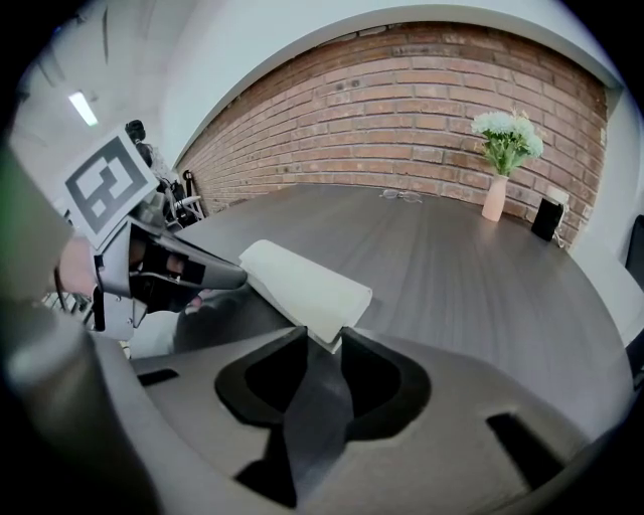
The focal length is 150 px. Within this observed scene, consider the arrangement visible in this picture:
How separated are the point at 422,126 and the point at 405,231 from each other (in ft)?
1.505

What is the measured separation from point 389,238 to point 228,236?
0.337 m

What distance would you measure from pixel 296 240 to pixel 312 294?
0.153m

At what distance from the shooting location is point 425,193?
1.638ft

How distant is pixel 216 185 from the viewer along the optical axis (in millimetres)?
1466

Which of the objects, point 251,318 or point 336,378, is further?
point 251,318

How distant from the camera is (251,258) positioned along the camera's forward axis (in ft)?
0.600

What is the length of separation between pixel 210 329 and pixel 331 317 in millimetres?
130

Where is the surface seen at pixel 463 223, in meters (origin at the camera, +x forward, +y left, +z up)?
(0.277, -0.325, 0.066)

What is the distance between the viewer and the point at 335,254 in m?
0.221

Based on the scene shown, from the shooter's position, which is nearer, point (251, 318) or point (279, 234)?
point (251, 318)

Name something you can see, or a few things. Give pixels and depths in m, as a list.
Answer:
- case [301,282]: 0.139 m

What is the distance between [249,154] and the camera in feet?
3.042

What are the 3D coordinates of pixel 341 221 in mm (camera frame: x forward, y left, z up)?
(321, -38, 66)

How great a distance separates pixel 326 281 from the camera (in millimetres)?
135

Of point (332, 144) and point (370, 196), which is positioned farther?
point (332, 144)

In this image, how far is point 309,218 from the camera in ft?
1.146

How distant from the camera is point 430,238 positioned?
0.236 metres
